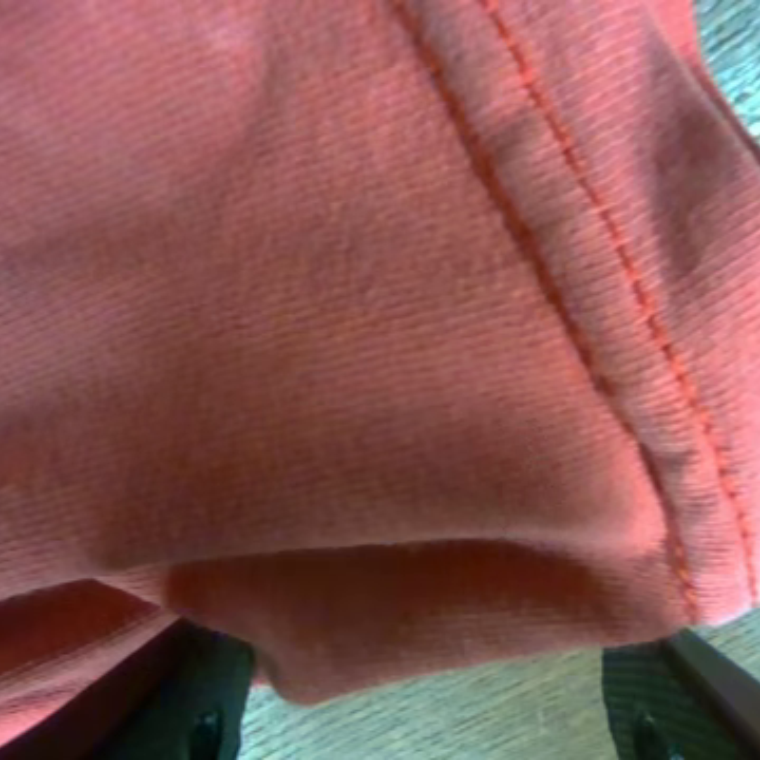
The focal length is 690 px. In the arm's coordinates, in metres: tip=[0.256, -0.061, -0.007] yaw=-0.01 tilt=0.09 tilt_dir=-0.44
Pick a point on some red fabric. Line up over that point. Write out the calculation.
Red fabric: pixel (326, 442)
Spot straight below the gripper: (421, 607)
Gap right in the image ≈ -0.011 m
Gap up in the image ≈ 0.036 m
Image right, in the arm's axes = (cos(yaw), sin(yaw)) = (cos(-0.01), sin(-0.01)) = (1.000, -0.010)
Image up, in the arm's axes = (-sin(yaw), cos(yaw)) = (0.010, 1.000)
Move = gap right · image right + gap up · image up = -0.011 · (1.000, -0.010) + 0.036 · (0.010, 1.000) = (-0.011, 0.036) m
New position = tip + move = (0.256, -0.061) + (-0.011, 0.036) = (0.245, -0.025) m
Length of the move = √((-0.011)² + 0.036²) = 0.038 m
Lined up to begin with (within 0.02 m)? 0.038 ≥ 0.02, so no
